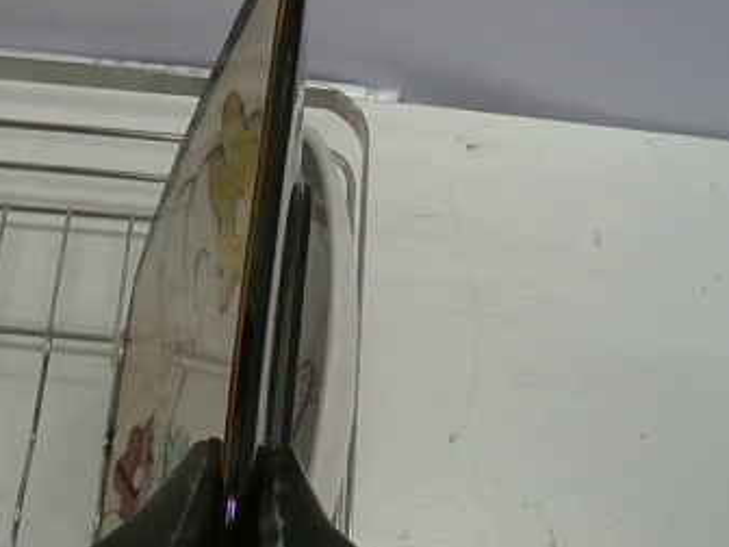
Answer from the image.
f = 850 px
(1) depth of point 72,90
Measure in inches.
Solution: Maybe 17.7 in.
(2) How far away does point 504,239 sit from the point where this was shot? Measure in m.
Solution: Close to 0.448 m.
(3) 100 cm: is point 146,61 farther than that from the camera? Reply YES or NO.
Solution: NO
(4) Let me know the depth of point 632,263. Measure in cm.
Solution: It's 45.2 cm away.
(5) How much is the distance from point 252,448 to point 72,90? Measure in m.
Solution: Best guess: 0.377 m.
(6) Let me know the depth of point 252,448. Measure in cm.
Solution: It's roughly 12.1 cm from the lens.
